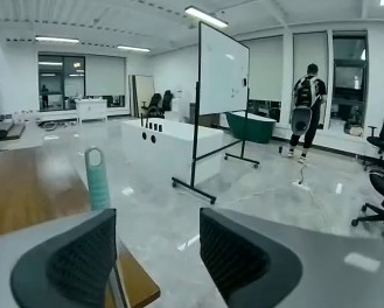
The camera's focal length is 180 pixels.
Query: Please tell me whether the rolling whiteboard at (225,70) or the spot at pixel (40,139) is farther from the camera.
Result: spot at pixel (40,139)
Query: Checking: how far is the spot at pixel (254,98) from my camera right now? Use metres.
Result: 4.4
Query: Which lies at a shorter distance from the camera: the spot at pixel (138,48) or the spot at pixel (124,30)?
Result: spot at pixel (124,30)
Query: Depth of the spot at pixel (187,96) from the viewer? Use metres.
Result: 5.2
Query: Between the spot at pixel (222,176) and the spot at pixel (262,164), which is further from where the shot was taken?
Result: spot at pixel (262,164)
Query: Can you estimate how far the spot at pixel (254,98) is from the rolling whiteboard at (225,70)? Use metres.
Result: 3.0
